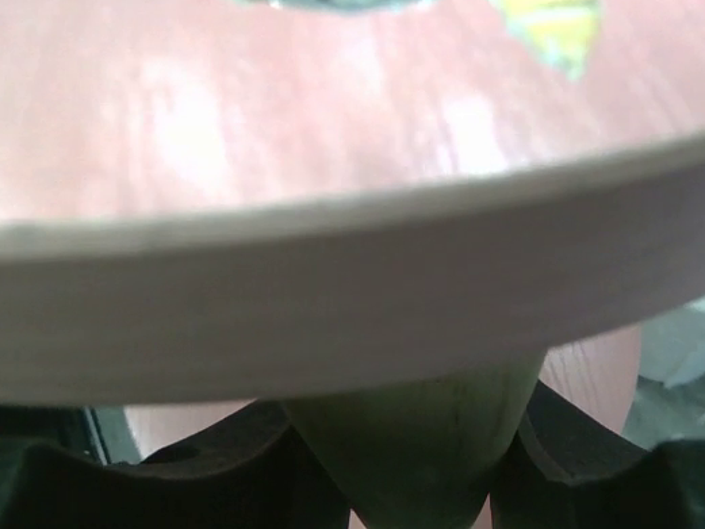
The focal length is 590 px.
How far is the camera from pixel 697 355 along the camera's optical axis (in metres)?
0.327

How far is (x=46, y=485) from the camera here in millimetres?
40

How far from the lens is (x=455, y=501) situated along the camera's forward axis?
0.318 ft

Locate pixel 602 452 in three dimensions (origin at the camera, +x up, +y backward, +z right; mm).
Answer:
(-24, -72, 32)

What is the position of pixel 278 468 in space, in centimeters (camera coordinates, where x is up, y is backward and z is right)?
(-2.6, -7.5, -0.9)

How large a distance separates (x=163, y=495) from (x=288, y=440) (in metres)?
0.039

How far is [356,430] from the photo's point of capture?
75mm

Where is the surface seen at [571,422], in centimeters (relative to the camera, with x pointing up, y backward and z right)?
(-2.4, -8.4, 3.3)

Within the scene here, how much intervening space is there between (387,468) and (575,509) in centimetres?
4.5

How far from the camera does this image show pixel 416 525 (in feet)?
0.333

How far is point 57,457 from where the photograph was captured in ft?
0.136

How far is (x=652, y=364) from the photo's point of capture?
351 mm

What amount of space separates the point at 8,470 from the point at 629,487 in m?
0.039

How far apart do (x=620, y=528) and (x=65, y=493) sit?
0.039 meters

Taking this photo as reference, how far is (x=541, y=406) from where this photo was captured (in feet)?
0.302

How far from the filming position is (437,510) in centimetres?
9.7

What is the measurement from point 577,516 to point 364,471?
4.5 centimetres
